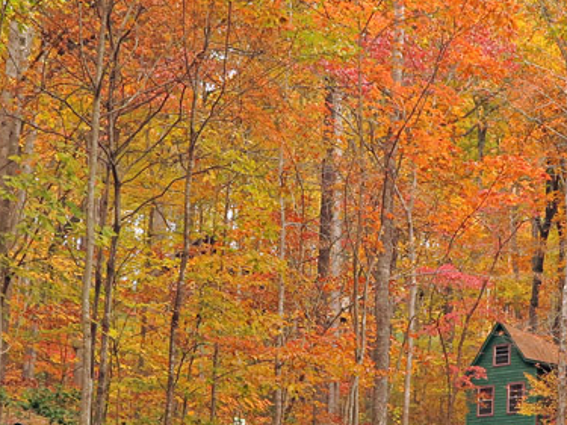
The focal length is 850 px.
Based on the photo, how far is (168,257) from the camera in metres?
12.1

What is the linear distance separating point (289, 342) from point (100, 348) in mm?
2502

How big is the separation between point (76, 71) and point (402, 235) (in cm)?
714

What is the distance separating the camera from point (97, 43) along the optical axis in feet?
32.1

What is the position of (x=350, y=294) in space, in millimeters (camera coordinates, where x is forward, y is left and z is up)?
(14625, -1168, -1420)

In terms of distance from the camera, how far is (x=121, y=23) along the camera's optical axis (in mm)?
10977

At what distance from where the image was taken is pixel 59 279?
10.6 meters

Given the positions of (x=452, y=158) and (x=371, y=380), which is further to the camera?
(x=452, y=158)

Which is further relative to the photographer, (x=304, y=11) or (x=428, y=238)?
(x=428, y=238)

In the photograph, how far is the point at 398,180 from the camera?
1420 cm

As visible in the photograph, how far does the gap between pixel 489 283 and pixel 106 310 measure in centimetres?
1754

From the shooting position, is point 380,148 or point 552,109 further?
point 552,109

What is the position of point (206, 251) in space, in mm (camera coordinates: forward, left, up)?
(12247, 1067, -574)

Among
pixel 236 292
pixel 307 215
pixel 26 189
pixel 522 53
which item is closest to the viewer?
pixel 26 189

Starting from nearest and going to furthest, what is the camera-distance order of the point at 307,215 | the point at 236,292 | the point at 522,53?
the point at 236,292 → the point at 307,215 → the point at 522,53

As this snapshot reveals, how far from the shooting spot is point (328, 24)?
36.0ft

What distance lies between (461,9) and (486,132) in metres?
19.2

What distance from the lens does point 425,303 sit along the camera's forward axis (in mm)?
29008

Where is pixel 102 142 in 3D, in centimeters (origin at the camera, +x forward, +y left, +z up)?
(1127, 228, 86)

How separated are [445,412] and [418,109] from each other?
20.7 m

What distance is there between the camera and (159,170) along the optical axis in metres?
16.6

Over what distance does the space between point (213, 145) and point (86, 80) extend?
6.66ft

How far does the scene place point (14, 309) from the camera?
1126 cm
